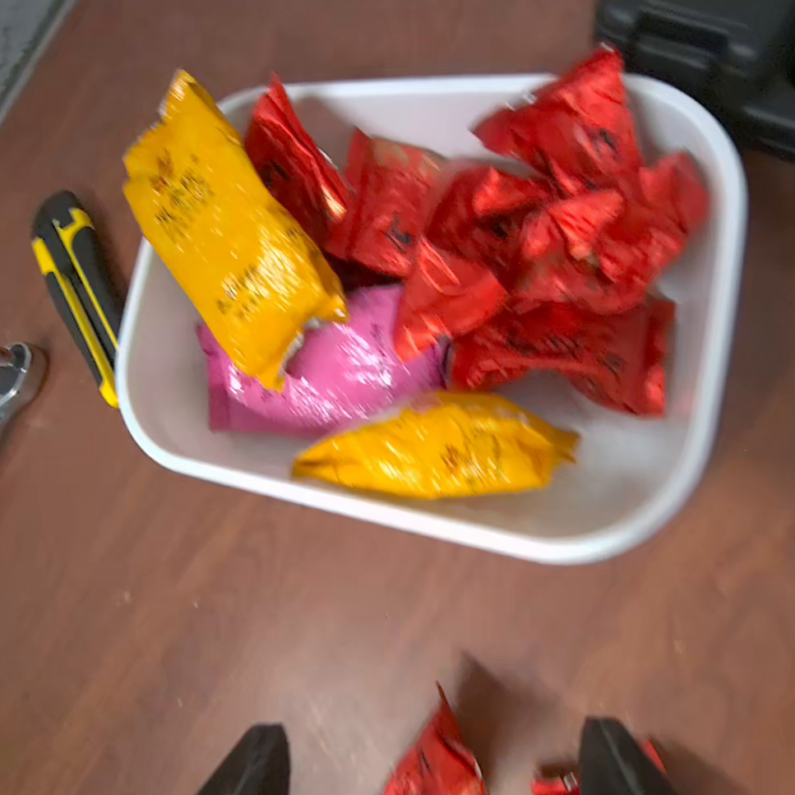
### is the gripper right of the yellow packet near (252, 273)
Yes.

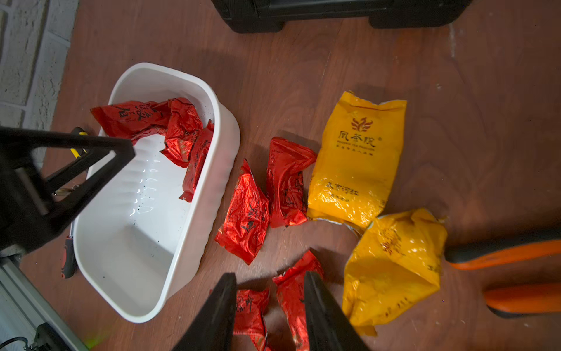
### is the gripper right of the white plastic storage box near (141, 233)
Yes.

